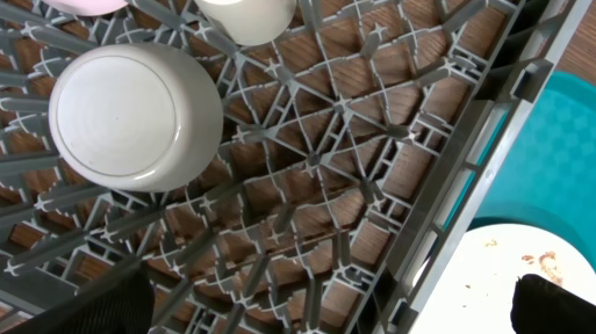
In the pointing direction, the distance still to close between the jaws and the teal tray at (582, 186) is 23.3 cm.
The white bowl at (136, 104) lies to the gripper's left.
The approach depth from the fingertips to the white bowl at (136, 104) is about 16.8 cm.
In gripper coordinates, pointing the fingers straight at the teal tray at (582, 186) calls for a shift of 23.3 cm right and 10.8 cm down.
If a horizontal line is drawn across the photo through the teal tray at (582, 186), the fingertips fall below it.
